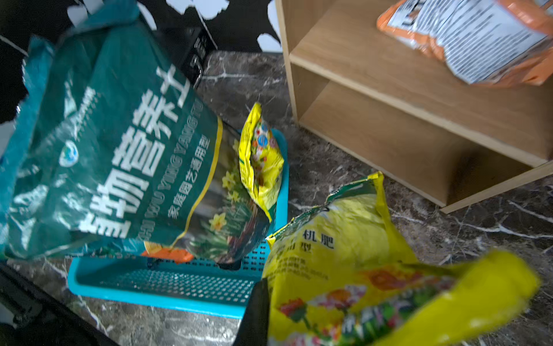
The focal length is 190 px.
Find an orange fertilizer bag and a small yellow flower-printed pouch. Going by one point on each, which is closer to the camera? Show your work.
Orange fertilizer bag: pixel (490, 39), depth ≈ 19.2 cm
Small yellow flower-printed pouch: pixel (262, 161), depth ≈ 25.1 cm
Compare the depths: 19.2 < 25.1
Closer: orange fertilizer bag
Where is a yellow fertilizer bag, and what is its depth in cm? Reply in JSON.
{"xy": [352, 290], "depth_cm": 7.2}
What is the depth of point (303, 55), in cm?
27.8
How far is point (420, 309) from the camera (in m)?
0.05
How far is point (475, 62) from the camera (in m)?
0.20
